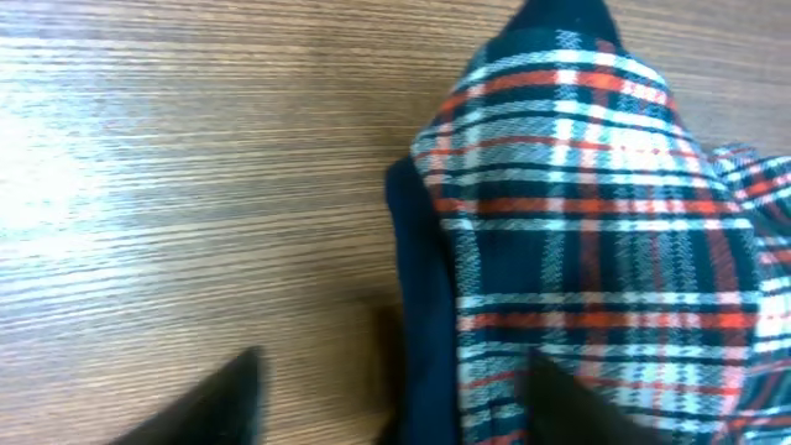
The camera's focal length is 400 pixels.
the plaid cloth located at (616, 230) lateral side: Right.
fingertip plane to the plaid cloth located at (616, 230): 1.3 inches.
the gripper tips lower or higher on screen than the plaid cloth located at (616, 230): Lower.
